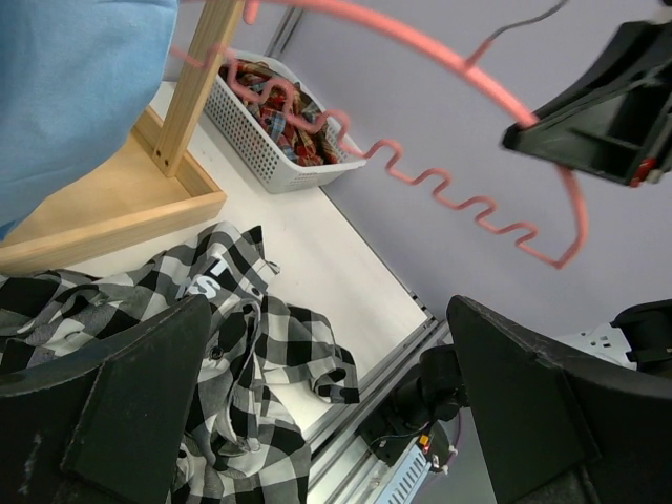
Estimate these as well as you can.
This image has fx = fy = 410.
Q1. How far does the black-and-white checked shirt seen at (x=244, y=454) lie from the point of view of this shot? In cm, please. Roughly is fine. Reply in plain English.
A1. Estimated at 42 cm.

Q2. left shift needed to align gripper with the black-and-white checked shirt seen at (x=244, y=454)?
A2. yes

